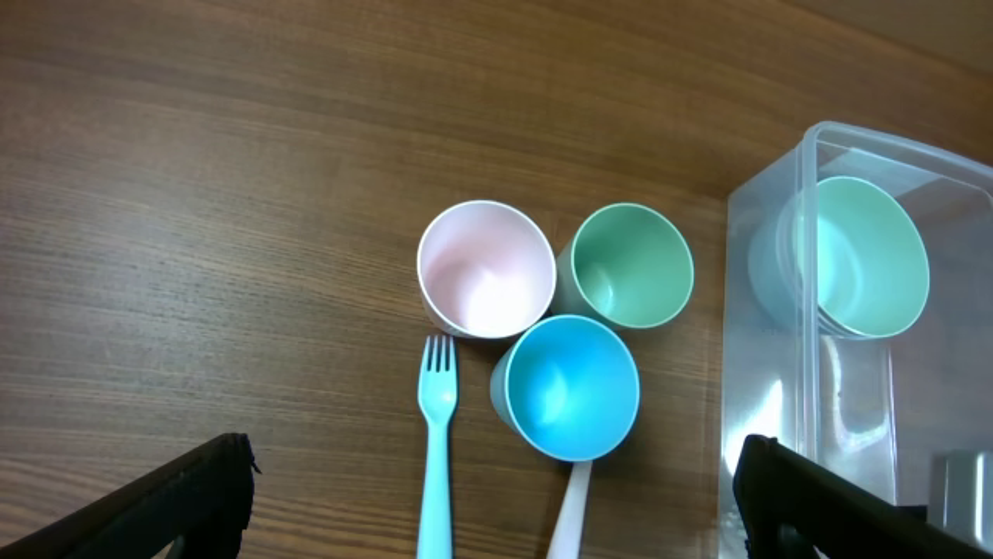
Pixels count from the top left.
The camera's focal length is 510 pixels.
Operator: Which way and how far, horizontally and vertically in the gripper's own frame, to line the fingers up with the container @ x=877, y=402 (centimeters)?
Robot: right: 31.2 cm, then down: 19.8 cm
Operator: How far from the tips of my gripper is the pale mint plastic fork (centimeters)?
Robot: about 23.8 cm
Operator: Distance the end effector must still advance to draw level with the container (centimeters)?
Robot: about 25.4 cm
